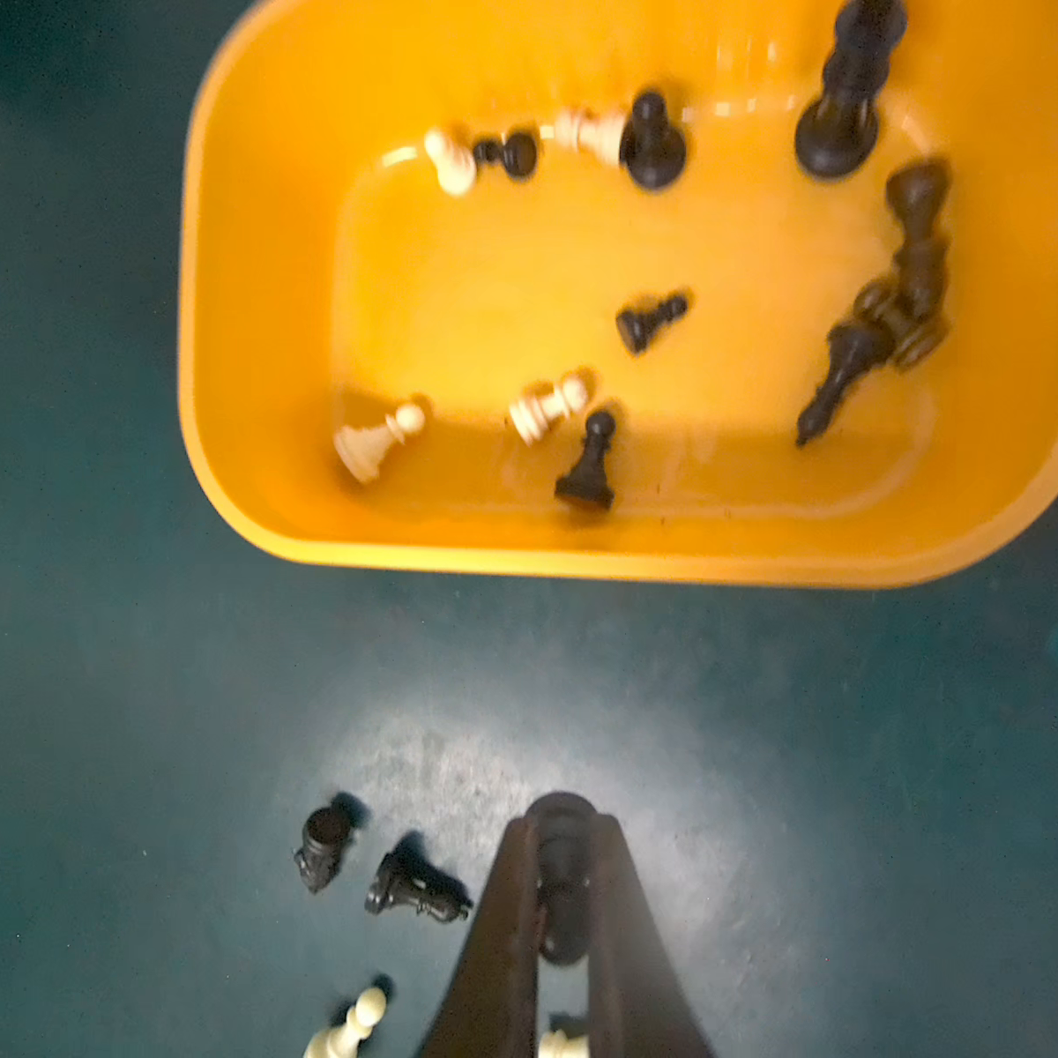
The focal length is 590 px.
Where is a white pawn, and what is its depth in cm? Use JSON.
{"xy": [360, 446], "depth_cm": 22.5}
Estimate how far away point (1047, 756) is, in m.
0.188
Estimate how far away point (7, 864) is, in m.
0.291
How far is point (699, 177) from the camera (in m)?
0.213
